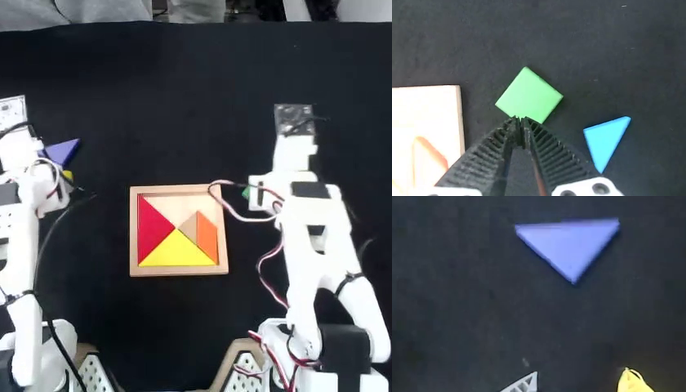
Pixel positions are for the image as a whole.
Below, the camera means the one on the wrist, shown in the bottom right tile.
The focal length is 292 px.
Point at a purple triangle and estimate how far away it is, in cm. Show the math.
Position in the image: (569, 243)
Edge pixels: (566, 221), (571, 282)
Size in the image = sqrt((571 - 566)**2 + (282 - 221)**2) = 61 px
Actual size ~ 4.0 cm
Depth = focal length * actual size / size in the image = 292 * 4.0 / 61 = 19.1 cm
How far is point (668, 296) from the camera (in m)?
0.190
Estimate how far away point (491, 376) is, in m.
0.185
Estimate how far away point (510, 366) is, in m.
0.186
